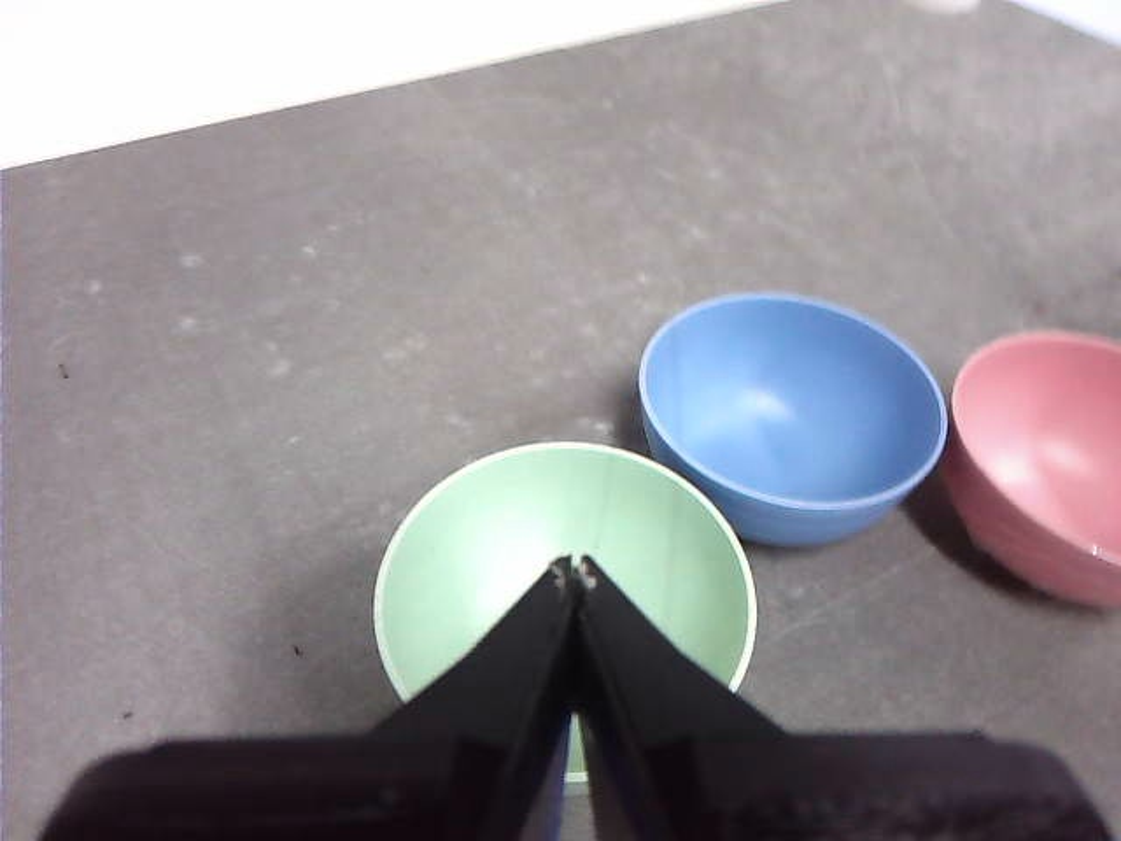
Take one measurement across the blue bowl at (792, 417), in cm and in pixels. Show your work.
True size ≈ 14.7 cm
Opposite edges: (683, 310), (892, 507)
Size in the image = √((892 − 683)² + (507 − 310)²) = 287 px
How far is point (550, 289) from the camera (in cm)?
55.7
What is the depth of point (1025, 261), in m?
0.594
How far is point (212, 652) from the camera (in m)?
0.370
